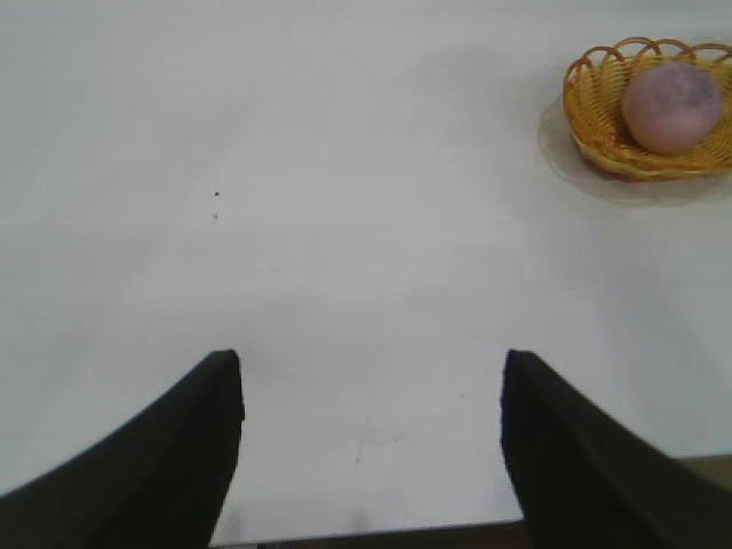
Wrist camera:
The spot at x=395, y=293 is at a depth of 380 mm.
The camera is separated from the spot at x=598, y=134 by 431 mm.
The spot at x=479, y=347 is at a depth of 362 mm.
The spot at x=570, y=36 sits 507 mm from the camera.
The distance between the lens and the spot at x=170, y=96 is 466 mm.
Seen from the camera, the spot at x=16, y=69 lies at a depth of 479 mm.
The spot at x=347, y=49 has a depth from the camera of 495 mm.
